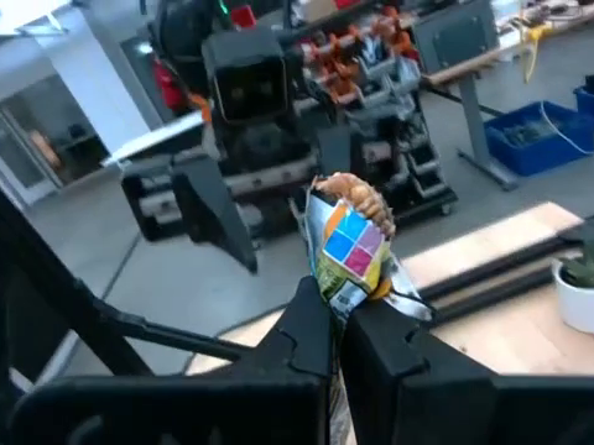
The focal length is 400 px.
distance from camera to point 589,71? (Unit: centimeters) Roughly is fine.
294 cm

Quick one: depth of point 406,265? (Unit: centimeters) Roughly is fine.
73 cm

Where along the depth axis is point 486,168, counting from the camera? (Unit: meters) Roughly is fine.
2.45 m

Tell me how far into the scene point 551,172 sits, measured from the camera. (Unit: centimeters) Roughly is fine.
223 cm

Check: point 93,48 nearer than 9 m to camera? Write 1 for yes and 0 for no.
1

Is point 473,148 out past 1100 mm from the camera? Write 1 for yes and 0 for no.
1

